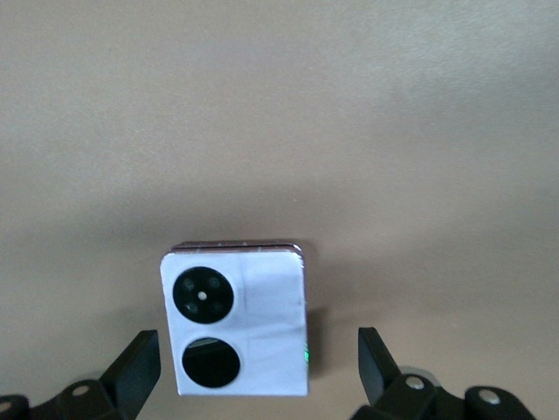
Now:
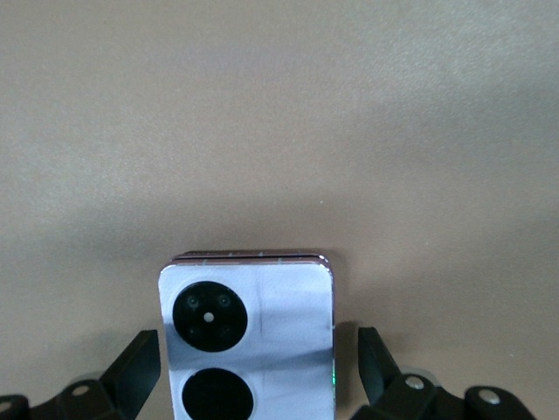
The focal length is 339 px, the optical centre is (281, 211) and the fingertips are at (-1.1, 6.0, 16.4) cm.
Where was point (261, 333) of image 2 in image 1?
[246, 308]
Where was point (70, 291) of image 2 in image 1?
[86, 276]
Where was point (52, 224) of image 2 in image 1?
[69, 220]
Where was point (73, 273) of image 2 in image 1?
[88, 260]
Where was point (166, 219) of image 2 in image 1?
[166, 213]
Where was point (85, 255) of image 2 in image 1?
[98, 246]
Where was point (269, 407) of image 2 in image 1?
[253, 368]
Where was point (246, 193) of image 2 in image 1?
[237, 187]
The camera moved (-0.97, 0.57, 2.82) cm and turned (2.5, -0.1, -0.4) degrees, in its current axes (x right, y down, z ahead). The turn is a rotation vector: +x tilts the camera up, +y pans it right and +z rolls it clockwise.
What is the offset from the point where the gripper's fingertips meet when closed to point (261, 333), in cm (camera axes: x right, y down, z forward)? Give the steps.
Same point in image 1: (246, 308)
Lens distortion: small
Without the rotation = (246, 308) rotated by (-2.5, 0.1, 0.4) degrees = (245, 324)
Shift in x = 245 − 261 = -16 px
Pixels from centre = 245 − 281 = -36 px
Depth = (focal length × move right − pixels from centre × move ahead) ÷ shift = (339 × (-0.97) − (-36) × 2.82) ÷ (-16) = (-328.83 − (-101.52)) ÷ (-16) = -227.31 ÷ (-16) = 14.2 cm
Right of the camera = (x − centre x) × depth ÷ focal length = (261 − 281) × 14.2 ÷ 339 = -0.8 cm
Down from the camera = (y − centre y) × depth ÷ focal length = (333 − 211) × 14.2 ÷ 339 = 5.1 cm
Offset = (right, down, depth) − fingertips = (-0.8, 5.1, 14.2) − (-1.1, 6.0, 16.4) = (0.3, -0.9, -2.2) cm
Between the fingers? maybe
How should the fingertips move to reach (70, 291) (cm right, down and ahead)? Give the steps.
Same point in image 1: (86, 276)
Lens distortion: small
Without the rotation = (86, 276) rotated by (-2.5, 0.1, 0.4) degrees = (84, 290)
Shift in x = 84 − 70 = 14 px
Pixels from centre = 84 − 281 = -197 px
Depth = (focal length × move right − pixels from centre × move ahead) ÷ shift = (339 × (-0.97) − (-197) × 2.82) ÷ 14 = (-328.83 − (-555.54)) ÷ 14 = 226.71 ÷ 14 = 16.2 cm
Right of the camera = (x − centre x) × depth ÷ focal length = (70 − 281) × 16.2 ÷ 339 = -10.1 cm
Down from the camera = (y − centre y) × depth ÷ focal length = (291 − 211) × 16.2 ÷ 339 = 3.8 cm
Offset = (right, down, depth) − fingertips = (-10.1, 3.8, 16.2) − (-1.1, 6.0, 16.4) = (-9.0, -2.2, -0.2) cm
Between the fingers? no
